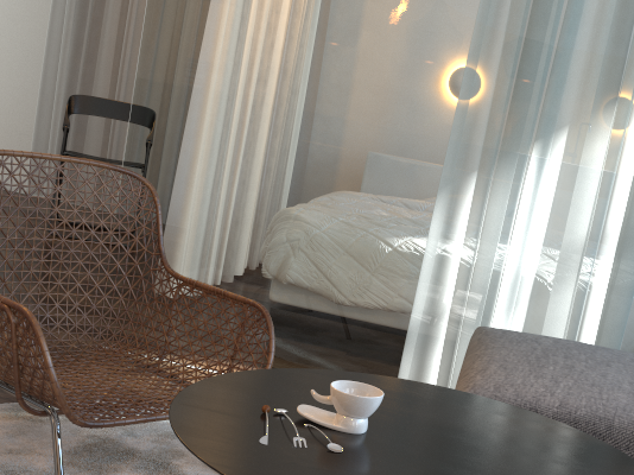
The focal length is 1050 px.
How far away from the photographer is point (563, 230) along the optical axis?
343cm

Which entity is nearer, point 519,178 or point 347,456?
point 347,456

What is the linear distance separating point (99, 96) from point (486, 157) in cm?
391

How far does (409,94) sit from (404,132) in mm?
124

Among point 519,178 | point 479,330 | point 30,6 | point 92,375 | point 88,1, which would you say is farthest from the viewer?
point 30,6

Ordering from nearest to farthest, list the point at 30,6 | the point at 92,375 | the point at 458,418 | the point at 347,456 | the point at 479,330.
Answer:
the point at 347,456 → the point at 458,418 → the point at 92,375 → the point at 479,330 → the point at 30,6

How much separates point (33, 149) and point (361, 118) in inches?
155

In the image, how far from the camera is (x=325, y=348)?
362 centimetres

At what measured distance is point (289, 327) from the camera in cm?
364

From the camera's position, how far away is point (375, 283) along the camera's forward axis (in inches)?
141

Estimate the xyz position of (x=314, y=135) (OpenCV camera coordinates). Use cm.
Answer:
(-1, -34, 357)

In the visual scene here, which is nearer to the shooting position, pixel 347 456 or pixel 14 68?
pixel 347 456

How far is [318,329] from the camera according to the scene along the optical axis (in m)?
3.62

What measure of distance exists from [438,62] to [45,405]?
5.71 ft

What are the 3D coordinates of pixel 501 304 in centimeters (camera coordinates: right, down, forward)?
(62, 23, 349)

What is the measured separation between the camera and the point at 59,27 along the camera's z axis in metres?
6.86

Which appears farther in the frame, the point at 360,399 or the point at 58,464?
the point at 58,464

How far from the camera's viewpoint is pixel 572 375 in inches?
104

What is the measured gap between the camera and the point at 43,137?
22.8 feet

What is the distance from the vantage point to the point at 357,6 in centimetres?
350

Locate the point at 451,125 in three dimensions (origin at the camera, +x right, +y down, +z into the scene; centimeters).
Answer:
(45, -37, 347)

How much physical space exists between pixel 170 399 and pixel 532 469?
3.95 ft

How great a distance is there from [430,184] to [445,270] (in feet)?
0.95
